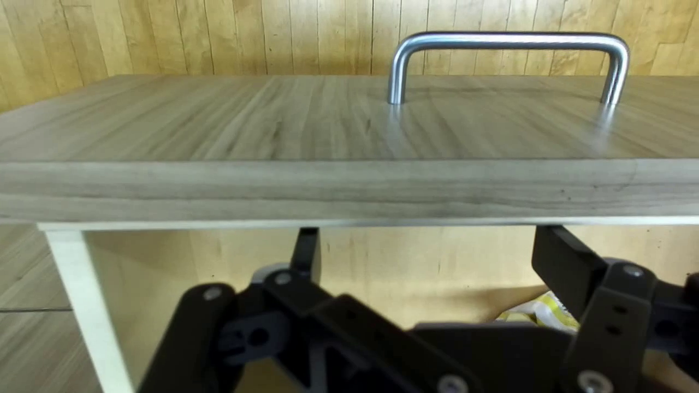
Query: Please report the distance between the lens and the surface at (299, 57). Use a full sentence.
Result: Looking through the camera, the surface at (299, 57) is about 896 mm away.
Query: Depth to the surface at (298, 286), please. Use a full sentence.
Result: Measured from the camera, the surface at (298, 286) is 111 mm away.
Query: What's the difference between how far the surface at (227, 21) is and how far the surface at (375, 362) is from the camera? Use a full sentence.
Result: From the camera, the surface at (227, 21) is more distant than the surface at (375, 362) by 781 mm.
Query: How far does the camera sit from the surface at (580, 312)? Use a full sentence.
Result: In this image, the depth of the surface at (580, 312) is roughly 131 mm.
Query: Find out if the surface at (13, 73) is farther than 2000 mm from the camera
Write 1 for yes and 0 for no.
Result: 0
Query: What is the direct line distance between the surface at (298, 286) and the surface at (671, 338)? Use a full sentence.
Result: Taking depth into account, the surface at (298, 286) and the surface at (671, 338) are 107 mm apart.
